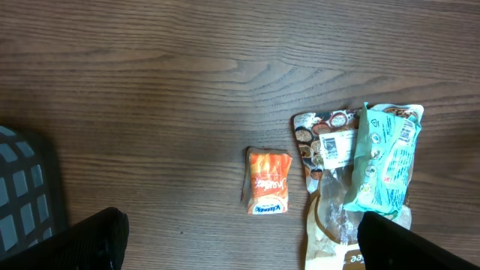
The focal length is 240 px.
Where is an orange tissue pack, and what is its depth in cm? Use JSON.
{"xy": [268, 181], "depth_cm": 27.4}
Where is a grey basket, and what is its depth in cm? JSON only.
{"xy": [22, 187], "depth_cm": 21.5}
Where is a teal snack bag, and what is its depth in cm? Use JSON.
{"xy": [384, 162], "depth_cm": 25.8}
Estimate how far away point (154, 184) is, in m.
0.30
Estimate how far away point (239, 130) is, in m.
0.30
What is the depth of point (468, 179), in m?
0.33
